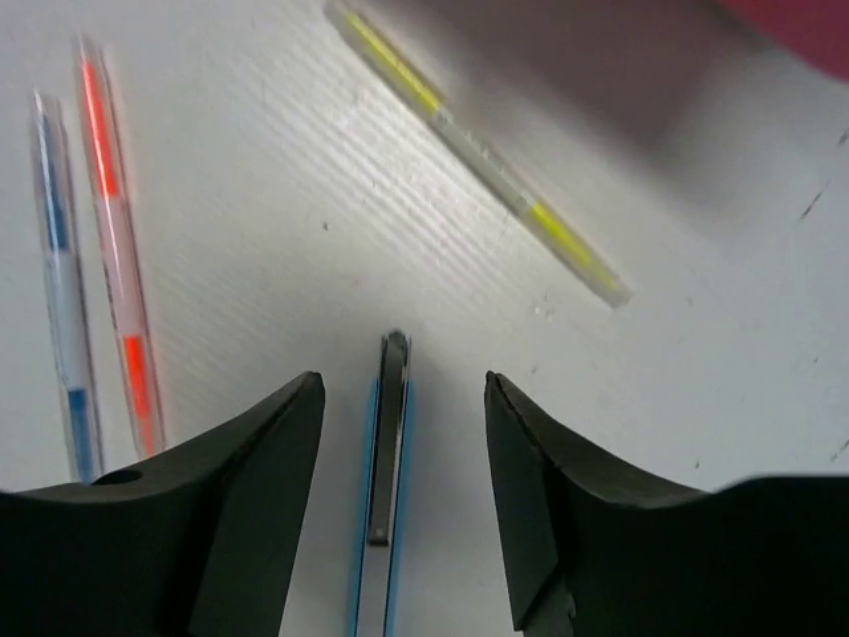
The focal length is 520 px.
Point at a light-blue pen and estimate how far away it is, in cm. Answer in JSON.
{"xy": [66, 308], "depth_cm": 18.3}
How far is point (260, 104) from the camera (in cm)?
18.2
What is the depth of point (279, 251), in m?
0.19
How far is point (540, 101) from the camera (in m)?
0.19
